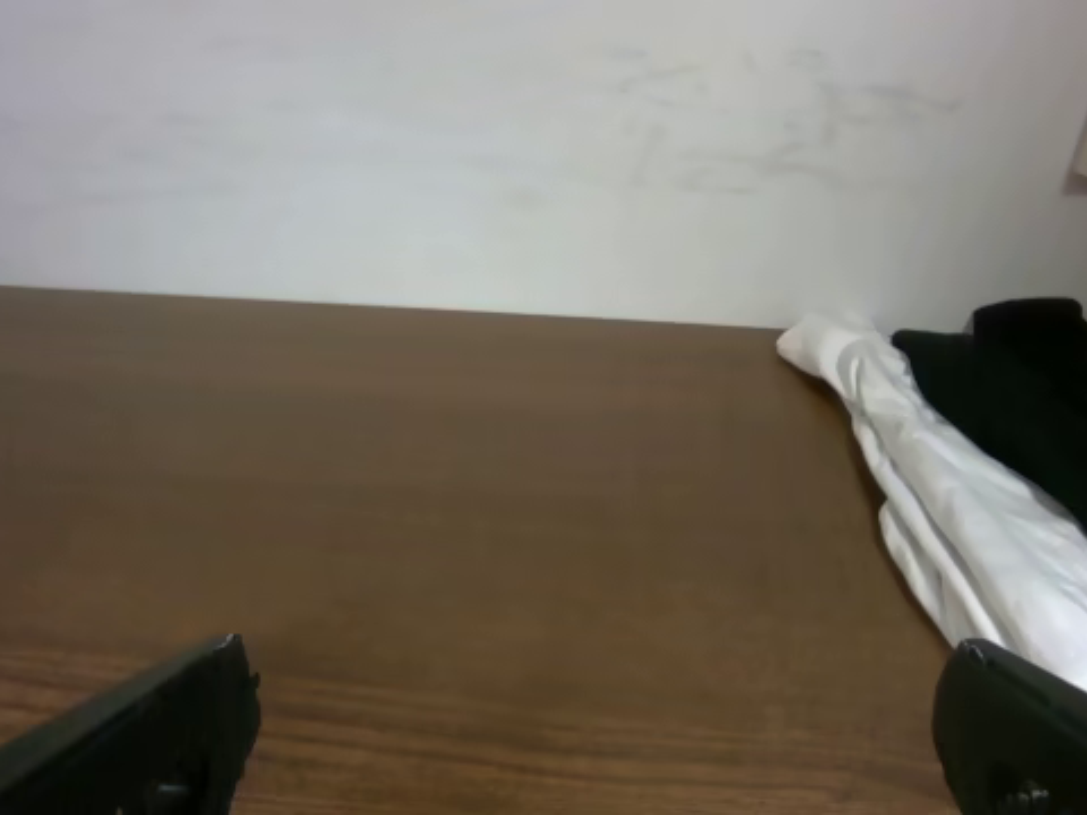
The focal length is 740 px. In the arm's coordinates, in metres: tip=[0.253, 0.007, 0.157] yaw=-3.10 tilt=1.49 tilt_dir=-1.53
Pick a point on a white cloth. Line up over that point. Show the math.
White cloth: at (1017, 585)
Where the gripper would land: below the picture
Offset right in the picture ≈ 0.185 m
Offset up in the picture ≈ 0.170 m
Picture right, in the arm's axes = (cos(yaw), sin(yaw)) = (cos(-3.10), sin(-3.10)) = (-0.999, -0.042)
Picture up, in the arm's axes = (-sin(yaw), cos(yaw)) = (0.042, -0.999)
Move = offset right × picture right + offset up × picture up = 0.185 × (-0.999, -0.042) + 0.170 × (0.042, -0.999) = (-0.178, -0.178) m
Target = tip + move = (0.253, 0.007) + (-0.178, -0.178) = (0.075, -0.171) m
Length of the move = √((-0.178)² + (-0.178)²) = 0.252 m
Lined up to begin with (within 0.02 m)? 0.252 ≥ 0.02, so no
